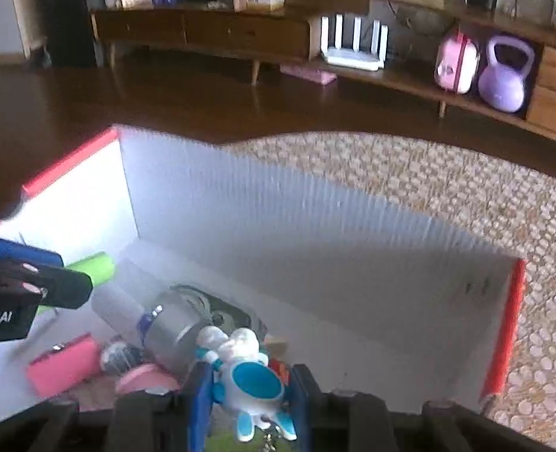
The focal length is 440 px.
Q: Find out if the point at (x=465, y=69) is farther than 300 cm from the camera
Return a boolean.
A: false
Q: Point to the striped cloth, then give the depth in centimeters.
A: This image doesn't seem to have a striped cloth in it.
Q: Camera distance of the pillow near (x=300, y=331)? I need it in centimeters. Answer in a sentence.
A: I can't tell, because I don't see any pillow.
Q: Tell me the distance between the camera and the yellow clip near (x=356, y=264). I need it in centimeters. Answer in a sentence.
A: No yellow clip in view, so I can't say.
